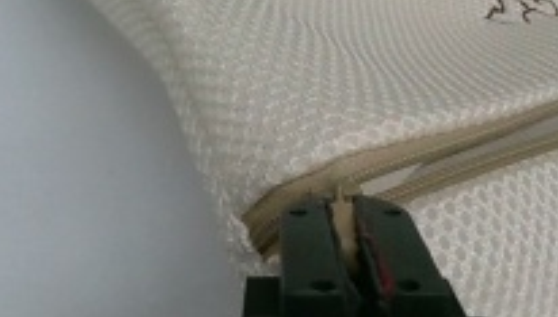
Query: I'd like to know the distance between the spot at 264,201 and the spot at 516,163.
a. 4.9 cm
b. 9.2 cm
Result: b
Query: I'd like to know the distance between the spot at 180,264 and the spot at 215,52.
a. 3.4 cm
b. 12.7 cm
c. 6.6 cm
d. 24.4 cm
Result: c
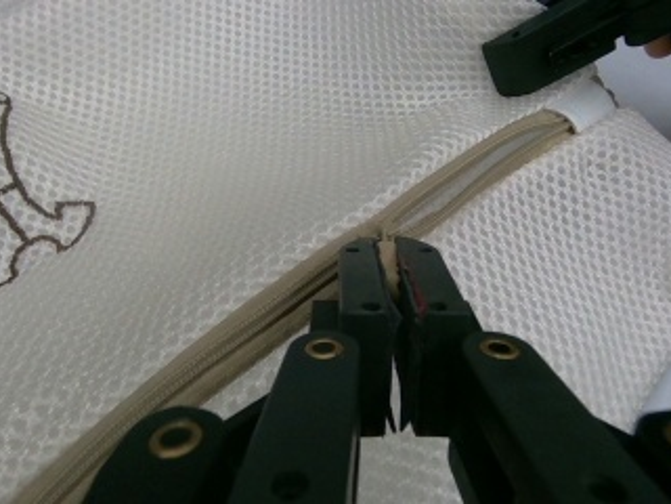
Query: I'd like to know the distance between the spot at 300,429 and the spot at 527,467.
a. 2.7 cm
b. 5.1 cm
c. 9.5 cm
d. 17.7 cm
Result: a
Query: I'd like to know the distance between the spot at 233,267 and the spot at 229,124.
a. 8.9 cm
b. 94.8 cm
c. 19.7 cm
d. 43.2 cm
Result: a
